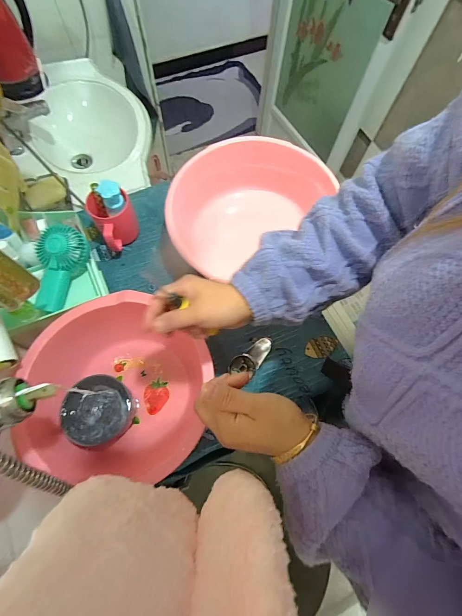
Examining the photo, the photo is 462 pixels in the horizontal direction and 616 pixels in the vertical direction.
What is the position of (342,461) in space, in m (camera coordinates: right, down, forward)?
(0.094, 0.129, 0.249)

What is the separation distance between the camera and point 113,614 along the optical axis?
101 millimetres

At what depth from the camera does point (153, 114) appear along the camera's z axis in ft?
4.29

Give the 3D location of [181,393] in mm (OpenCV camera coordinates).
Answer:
(-91, 158, 546)

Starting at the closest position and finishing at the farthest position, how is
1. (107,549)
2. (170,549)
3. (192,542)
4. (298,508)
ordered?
(107,549) < (170,549) < (192,542) < (298,508)

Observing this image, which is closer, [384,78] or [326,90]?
[384,78]

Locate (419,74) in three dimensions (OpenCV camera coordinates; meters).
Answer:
(0.600, -0.743, 0.945)

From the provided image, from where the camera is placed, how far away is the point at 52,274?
475 mm

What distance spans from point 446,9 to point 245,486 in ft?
4.22

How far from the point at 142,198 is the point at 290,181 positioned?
34.3 cm

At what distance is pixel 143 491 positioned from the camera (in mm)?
210

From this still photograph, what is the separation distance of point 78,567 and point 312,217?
1.122 feet

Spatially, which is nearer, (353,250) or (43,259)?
(353,250)

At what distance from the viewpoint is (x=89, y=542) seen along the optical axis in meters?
0.13

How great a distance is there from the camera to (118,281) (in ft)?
2.06

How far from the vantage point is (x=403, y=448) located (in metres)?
0.20

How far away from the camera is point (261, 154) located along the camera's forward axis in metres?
0.62

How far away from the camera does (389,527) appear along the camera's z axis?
236 mm

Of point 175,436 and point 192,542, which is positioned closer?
point 192,542

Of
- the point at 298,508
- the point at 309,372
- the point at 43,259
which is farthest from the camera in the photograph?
the point at 309,372

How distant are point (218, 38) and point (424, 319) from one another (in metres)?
2.60

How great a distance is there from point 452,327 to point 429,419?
0.194 feet

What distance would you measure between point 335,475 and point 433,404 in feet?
0.34
